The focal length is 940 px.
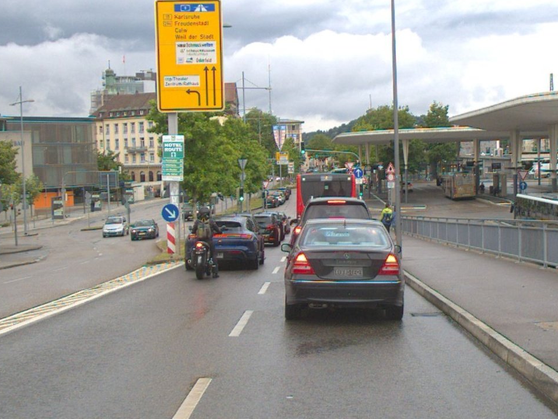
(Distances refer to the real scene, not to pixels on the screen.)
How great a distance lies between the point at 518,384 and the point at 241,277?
1415 centimetres

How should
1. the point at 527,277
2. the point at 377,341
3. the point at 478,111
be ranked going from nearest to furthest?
the point at 377,341 < the point at 527,277 < the point at 478,111

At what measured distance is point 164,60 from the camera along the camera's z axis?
33.0 metres

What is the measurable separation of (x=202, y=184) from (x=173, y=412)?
36.0 meters

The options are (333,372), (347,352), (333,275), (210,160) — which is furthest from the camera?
(210,160)

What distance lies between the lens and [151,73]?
3294cm

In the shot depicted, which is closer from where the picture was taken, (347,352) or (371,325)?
(347,352)

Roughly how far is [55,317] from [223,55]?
66.8 ft

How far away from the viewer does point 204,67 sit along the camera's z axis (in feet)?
108

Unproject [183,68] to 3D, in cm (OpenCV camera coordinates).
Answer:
(-331, -467, 3302)

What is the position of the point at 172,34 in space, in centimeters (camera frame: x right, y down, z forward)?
(-366, -577, 3298)

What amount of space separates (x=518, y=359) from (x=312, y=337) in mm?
2999

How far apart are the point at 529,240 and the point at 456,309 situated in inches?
362

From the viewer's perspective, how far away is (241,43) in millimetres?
32811

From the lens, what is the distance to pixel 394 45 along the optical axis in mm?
27417

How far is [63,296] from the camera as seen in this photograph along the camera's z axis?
743 inches

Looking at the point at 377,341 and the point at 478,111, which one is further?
the point at 478,111

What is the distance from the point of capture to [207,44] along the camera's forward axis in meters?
33.0

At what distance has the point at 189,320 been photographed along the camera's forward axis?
44.2ft

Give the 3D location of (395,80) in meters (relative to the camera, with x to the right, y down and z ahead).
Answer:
(3.39, -3.59, 27.33)

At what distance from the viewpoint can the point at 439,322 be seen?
42.7 feet

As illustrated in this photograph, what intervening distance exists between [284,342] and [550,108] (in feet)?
120

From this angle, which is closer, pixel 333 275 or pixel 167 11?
pixel 333 275
